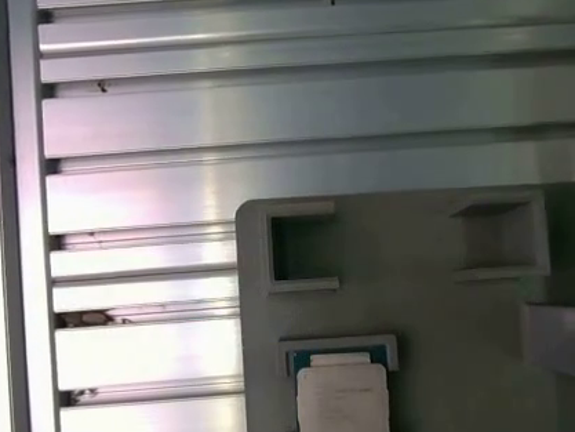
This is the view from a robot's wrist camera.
What's the depth of the point at (19, 61) in this frame in cm? Round it.

30

What's the depth of the point at (218, 425) in this frame in cm? Round it.

27

What's the depth of the point at (447, 72) in this frame in cm? Round it.

29

What's the depth of the point at (4, 423) in this frame in cm? Round it.

27

What's the depth of the point at (87, 336) in this frame in cm? Round it.

28

